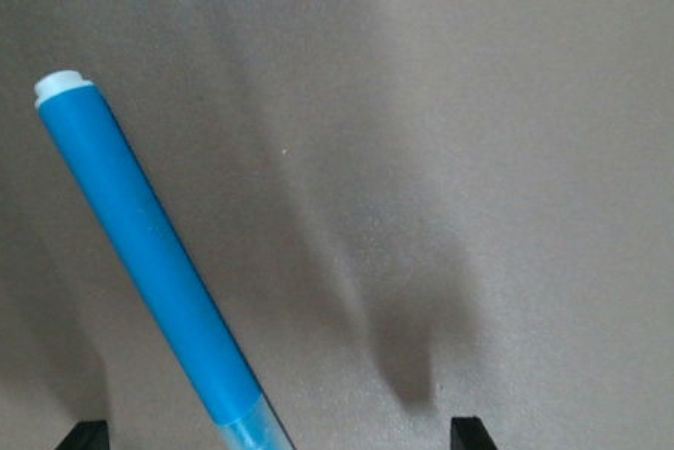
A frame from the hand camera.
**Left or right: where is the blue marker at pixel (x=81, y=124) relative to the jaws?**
left

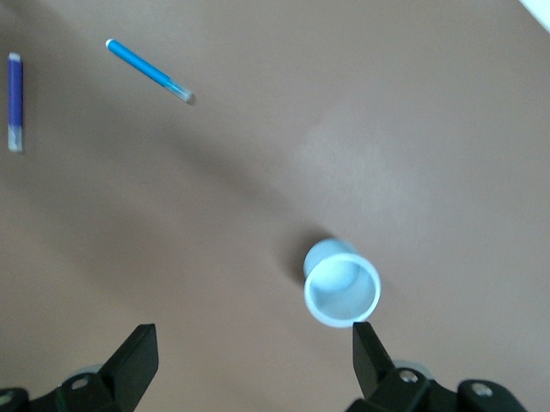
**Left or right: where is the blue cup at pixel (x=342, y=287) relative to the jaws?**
right

